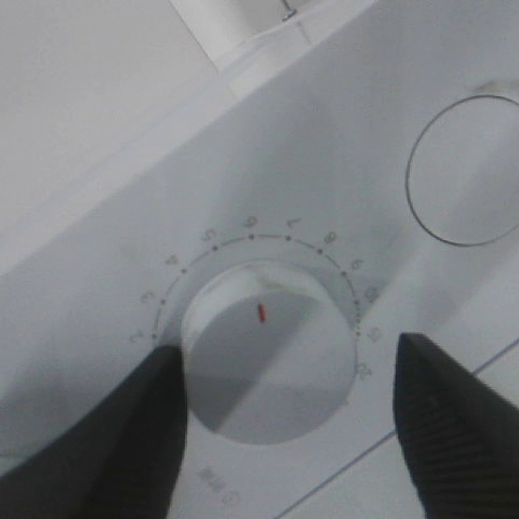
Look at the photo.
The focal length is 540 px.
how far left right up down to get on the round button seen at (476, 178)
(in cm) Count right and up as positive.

[4.7, 4.0]

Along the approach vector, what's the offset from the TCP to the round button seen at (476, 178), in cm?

2.1

